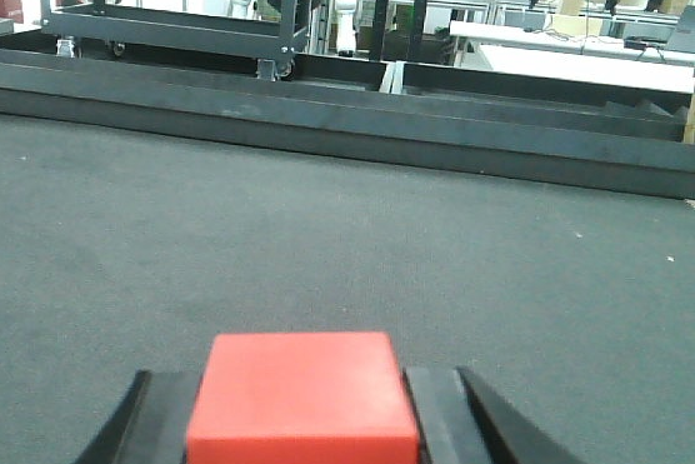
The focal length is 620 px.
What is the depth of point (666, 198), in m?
0.86
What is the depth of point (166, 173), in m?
0.81
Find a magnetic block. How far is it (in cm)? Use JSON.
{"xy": [301, 434], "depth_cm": 9.0}
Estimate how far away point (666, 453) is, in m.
0.42
